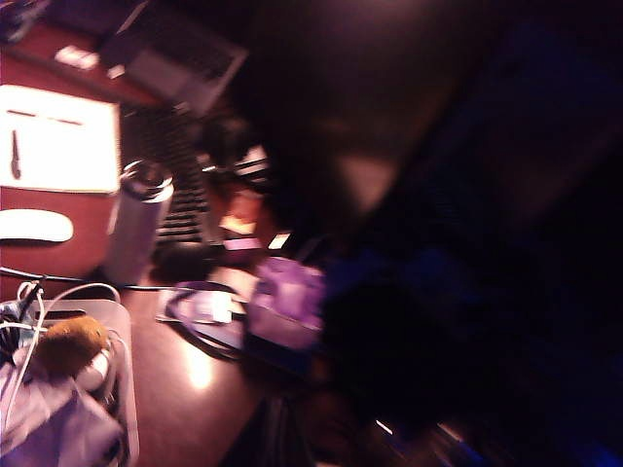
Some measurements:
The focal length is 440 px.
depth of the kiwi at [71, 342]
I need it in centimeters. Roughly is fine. about 48 centimeters
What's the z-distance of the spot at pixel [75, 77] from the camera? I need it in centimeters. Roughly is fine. about 101 centimeters
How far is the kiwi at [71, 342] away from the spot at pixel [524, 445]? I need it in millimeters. about 750 millimeters
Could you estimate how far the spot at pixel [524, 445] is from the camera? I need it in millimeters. about 790 millimeters
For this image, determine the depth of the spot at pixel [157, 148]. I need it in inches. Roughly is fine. about 36 inches
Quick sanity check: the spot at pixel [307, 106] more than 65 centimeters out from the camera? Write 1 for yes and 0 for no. 1
